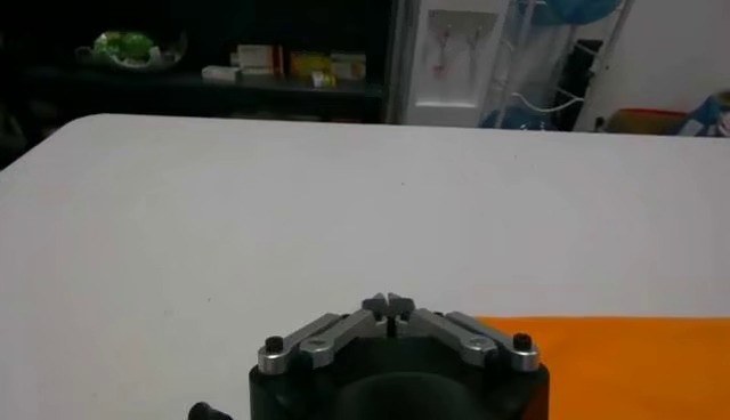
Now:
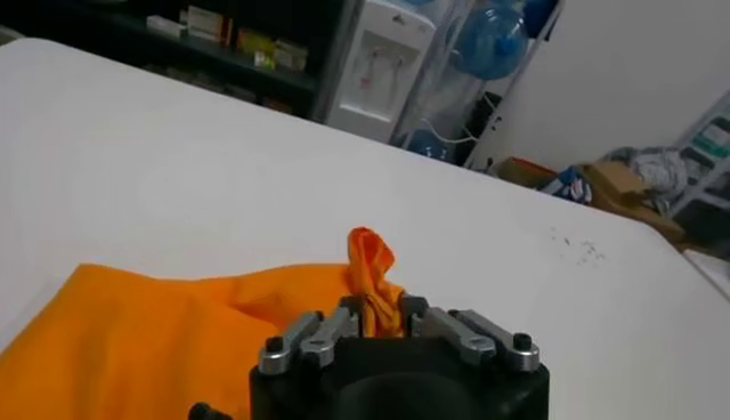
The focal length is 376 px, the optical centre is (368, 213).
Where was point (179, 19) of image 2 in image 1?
[230, 63]
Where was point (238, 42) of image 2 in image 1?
[292, 68]
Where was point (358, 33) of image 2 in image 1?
[422, 16]
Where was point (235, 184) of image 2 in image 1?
[403, 261]
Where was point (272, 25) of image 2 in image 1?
[321, 40]
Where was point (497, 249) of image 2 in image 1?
out of view
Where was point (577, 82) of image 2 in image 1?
out of view
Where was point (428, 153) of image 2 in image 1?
[525, 131]
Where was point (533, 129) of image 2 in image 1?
[644, 69]
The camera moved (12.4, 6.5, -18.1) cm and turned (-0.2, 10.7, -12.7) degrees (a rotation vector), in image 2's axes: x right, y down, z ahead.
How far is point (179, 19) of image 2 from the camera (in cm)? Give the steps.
Match in image 1: (230, 63)
Lens distortion: small
With the camera's turn undone = (230, 63) rotated by (0.2, -10.7, 12.7) degrees = (185, 12)
Parallax in y = 12 - 19 = -7 px, too small to triangulate
Depth ~ 159.0 cm
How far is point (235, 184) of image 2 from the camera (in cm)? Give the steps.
Match in image 1: (403, 261)
Lens distortion: small
With the camera's turn undone = (403, 261) rotated by (0.2, -10.7, 12.7) degrees = (322, 259)
Parallax in x = 322 - 235 = 87 px
Pixels from centre = 322 - 368 = -46 px
Depth = (focal length * move right - pixels from centre * move ahead) / parallax = (376 * 12.4 - (-46) * (-18.1)) / 87 = (4662.4 - 832.6) / 87 = 3829.8 / 87 = 44.0 cm
